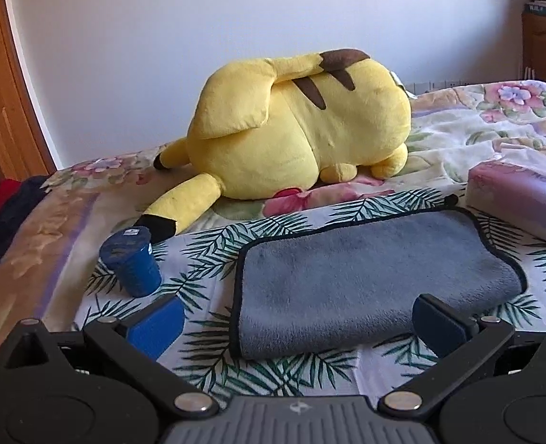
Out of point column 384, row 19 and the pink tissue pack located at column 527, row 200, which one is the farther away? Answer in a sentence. Of point column 384, row 19 and the pink tissue pack located at column 527, row 200, the more distant from the viewpoint is point column 384, row 19.
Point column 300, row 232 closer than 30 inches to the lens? yes
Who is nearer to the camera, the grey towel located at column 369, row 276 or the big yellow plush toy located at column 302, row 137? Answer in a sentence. The nearer to the camera, of the grey towel located at column 369, row 276 and the big yellow plush toy located at column 302, row 137, is the grey towel.
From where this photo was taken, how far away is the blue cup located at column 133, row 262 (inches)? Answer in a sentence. From the lens, the blue cup located at column 133, row 262 is about 14.7 inches away.
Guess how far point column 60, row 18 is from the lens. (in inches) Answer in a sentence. The picture puts point column 60, row 18 at a depth of 47.3 inches.
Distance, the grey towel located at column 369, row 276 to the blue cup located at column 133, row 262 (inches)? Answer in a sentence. The 3D distance between the grey towel located at column 369, row 276 and the blue cup located at column 133, row 262 comes to 10.0 inches.
